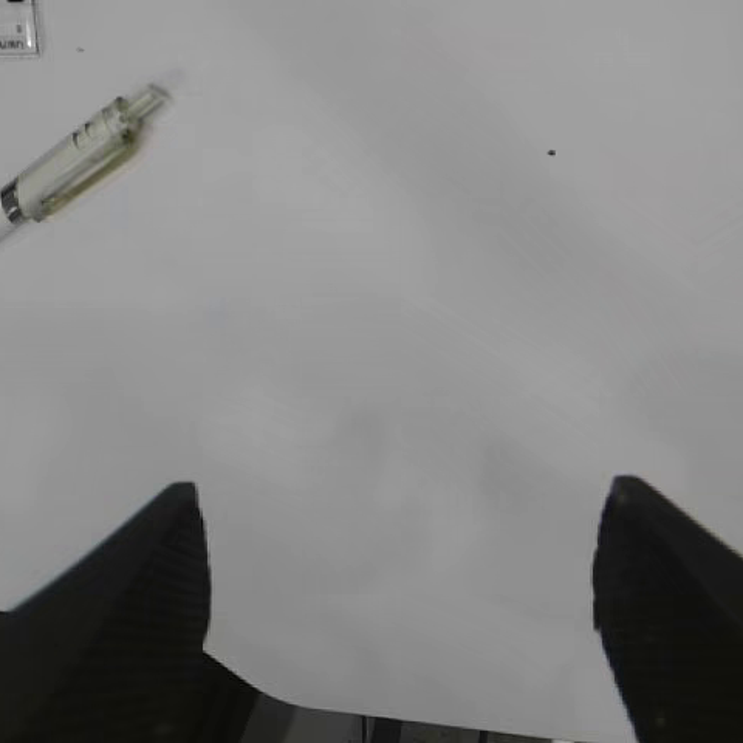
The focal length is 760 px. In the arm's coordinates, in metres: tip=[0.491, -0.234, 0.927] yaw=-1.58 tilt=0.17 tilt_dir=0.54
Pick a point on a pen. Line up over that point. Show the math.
Pen: pixel (30, 192)
Spot straight below the gripper: (425, 304)
Gap right in the image ≈ -0.126 m
Gap up in the image ≈ 0.036 m
Image right, in the arm's axes = (cos(yaw), sin(yaw)) = (cos(-1.58), sin(-1.58)) = (-0.009, -1.000)
Image up, in the arm's axes = (-sin(yaw), cos(yaw)) = (1.000, -0.009)
Move = gap right × image right + gap up × image up = -0.126 × (-0.009, -1.000) + 0.036 × (1.000, -0.009) = (0.037, 0.126) m
New position = tip + move = (0.491, -0.234) + (0.037, 0.126) = (0.528, -0.108) m
Distance to move = √(0.037² + 0.126²) = 0.131 m
Lined up before moving (within 0.02 m)? 0.131 ≥ 0.02, so no
